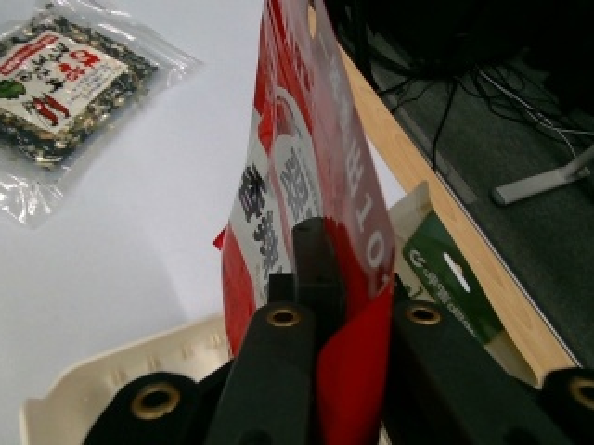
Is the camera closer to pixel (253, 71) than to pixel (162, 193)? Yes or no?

no

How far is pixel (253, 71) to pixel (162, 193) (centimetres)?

21.4 cm

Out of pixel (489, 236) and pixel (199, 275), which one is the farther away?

pixel (489, 236)

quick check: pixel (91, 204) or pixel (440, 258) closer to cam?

pixel (440, 258)

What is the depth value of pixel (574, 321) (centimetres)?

128.4 cm

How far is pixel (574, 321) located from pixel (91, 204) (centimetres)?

144.9 cm

